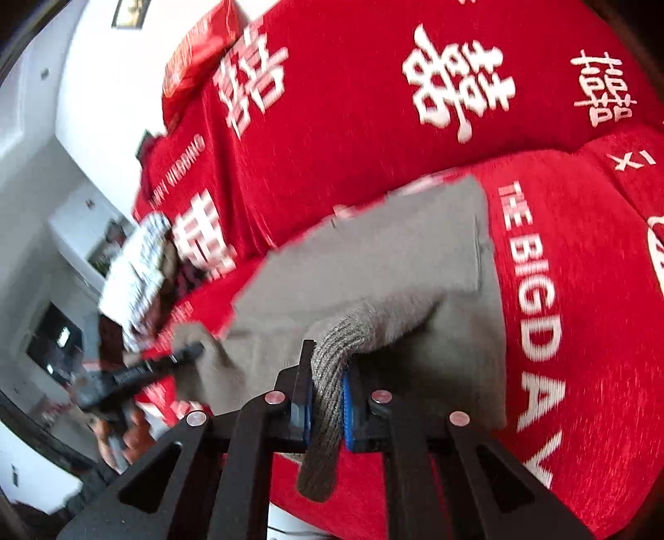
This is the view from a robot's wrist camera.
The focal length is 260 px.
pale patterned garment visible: Yes
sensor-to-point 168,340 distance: 684 mm
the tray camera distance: Not in this picture
